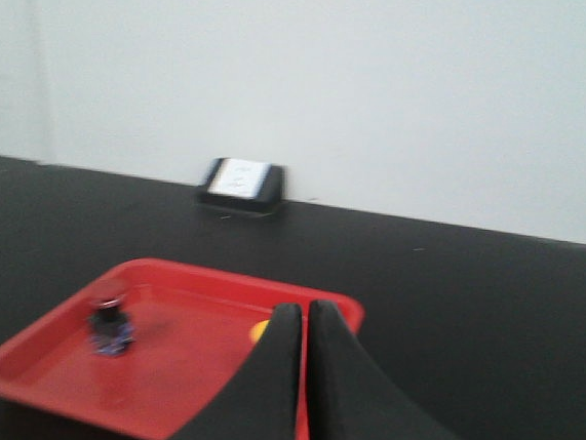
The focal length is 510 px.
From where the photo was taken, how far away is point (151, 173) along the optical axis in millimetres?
1102

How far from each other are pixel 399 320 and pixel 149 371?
0.975 ft

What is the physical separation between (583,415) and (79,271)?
63.8 cm

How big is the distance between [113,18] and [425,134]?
638 millimetres

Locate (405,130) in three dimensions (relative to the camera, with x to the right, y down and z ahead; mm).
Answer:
(197, -156, 877)

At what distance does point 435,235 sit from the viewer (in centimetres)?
86.0

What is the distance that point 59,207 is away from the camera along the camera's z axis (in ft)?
3.088

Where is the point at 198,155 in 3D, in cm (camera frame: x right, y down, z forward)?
(-19.3, -13.3, 104.5)

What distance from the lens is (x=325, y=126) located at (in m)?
0.925

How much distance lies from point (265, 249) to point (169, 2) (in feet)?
1.650

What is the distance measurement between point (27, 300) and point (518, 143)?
75.9 cm

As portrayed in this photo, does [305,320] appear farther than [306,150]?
No

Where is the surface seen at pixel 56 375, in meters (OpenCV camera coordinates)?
(-0.238, 0.157, 0.524)

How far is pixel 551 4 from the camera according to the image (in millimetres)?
729

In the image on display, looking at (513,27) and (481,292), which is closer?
(481,292)

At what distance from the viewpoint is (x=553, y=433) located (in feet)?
1.534

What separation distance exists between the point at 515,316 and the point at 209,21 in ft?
2.326

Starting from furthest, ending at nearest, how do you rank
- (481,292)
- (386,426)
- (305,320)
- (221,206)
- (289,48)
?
(221,206)
(289,48)
(481,292)
(305,320)
(386,426)

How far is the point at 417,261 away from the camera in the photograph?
0.774 m

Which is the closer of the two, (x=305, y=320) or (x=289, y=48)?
(x=305, y=320)

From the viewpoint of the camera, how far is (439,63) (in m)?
0.815

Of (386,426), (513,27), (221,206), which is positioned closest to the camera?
(386,426)

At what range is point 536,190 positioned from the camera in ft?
2.757
